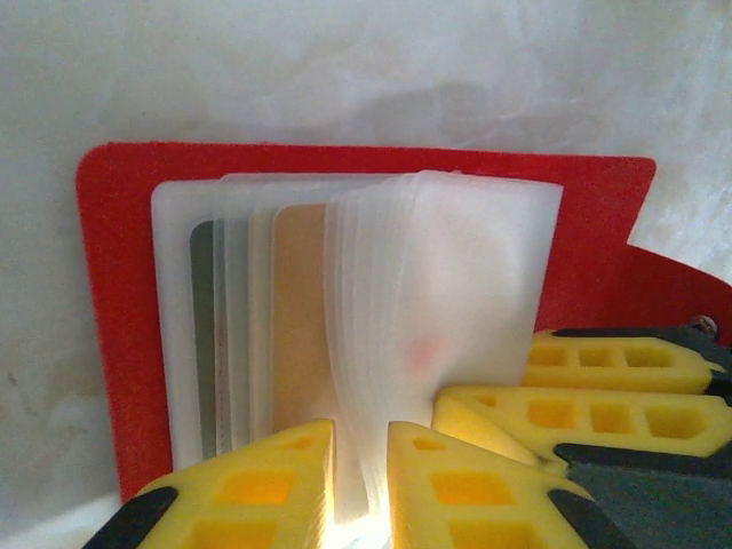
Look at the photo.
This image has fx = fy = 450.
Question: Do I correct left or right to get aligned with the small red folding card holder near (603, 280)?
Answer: Right.

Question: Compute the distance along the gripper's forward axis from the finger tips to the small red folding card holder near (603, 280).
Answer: 8.8 centimeters.

